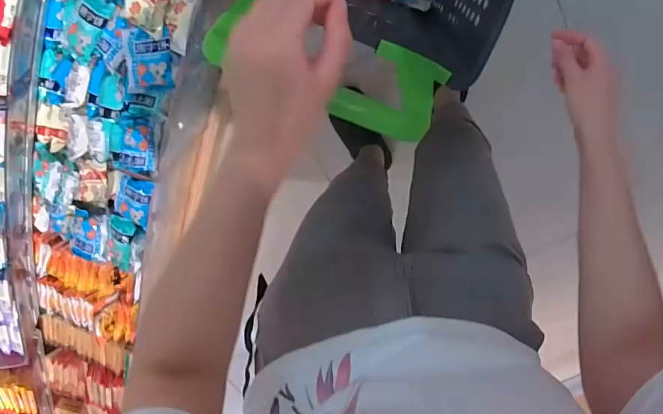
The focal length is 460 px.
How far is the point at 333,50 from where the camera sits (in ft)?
0.996

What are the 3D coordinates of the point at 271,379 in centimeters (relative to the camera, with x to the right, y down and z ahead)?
(-5.8, 16.2, 40.9)

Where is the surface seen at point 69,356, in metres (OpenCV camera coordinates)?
(-0.712, 0.409, 1.049)

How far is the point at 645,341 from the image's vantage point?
311 mm

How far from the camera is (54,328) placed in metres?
1.048

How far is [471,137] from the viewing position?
739mm

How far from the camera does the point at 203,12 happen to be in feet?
2.165

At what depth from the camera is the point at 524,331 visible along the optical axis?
457 mm

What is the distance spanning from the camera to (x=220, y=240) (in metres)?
0.332

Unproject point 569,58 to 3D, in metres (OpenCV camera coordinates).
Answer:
(0.244, -0.153, 0.410)

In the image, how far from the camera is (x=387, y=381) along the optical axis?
30.9cm

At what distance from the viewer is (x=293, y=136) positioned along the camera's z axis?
31.7cm
